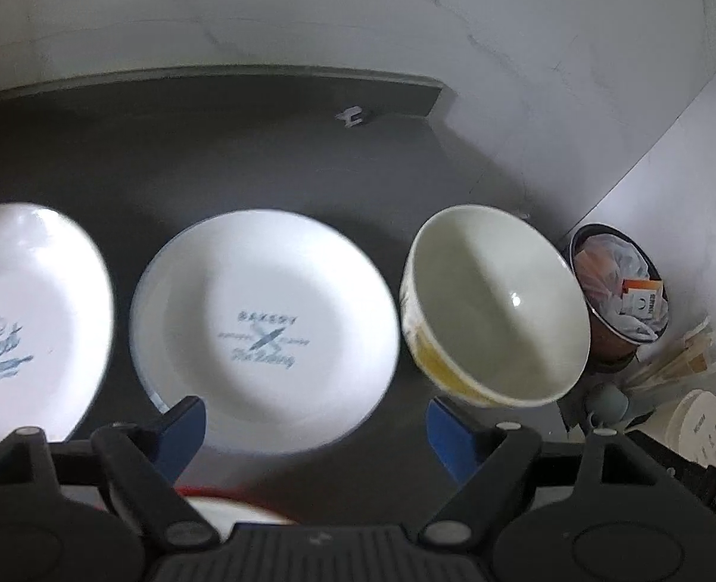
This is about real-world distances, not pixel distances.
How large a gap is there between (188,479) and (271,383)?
85 millimetres

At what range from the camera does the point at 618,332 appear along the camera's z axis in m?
0.598

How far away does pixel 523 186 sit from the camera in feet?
2.401

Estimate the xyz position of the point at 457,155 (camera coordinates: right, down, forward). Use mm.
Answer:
(146, -194, 606)

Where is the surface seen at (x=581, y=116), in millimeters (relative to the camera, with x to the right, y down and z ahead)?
(355, -271, 588)

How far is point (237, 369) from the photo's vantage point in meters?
0.283

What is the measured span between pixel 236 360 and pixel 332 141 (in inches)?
9.77

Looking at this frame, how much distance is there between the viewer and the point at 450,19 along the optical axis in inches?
15.35

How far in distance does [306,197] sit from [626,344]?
1.814 ft

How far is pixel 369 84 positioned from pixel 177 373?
0.341 m

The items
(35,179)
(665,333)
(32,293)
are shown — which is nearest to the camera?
(32,293)

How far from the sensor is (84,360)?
23.9 centimetres

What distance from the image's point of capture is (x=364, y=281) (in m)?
0.319

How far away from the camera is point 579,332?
301mm

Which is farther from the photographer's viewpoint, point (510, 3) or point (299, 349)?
point (510, 3)

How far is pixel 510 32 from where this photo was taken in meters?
0.418

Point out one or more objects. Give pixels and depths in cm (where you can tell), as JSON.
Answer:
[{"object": "deep cream bowl", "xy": [496, 306], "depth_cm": 36.4}, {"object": "red-rimmed white bowl", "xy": [234, 503]}]

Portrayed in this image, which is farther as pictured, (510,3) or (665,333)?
(665,333)
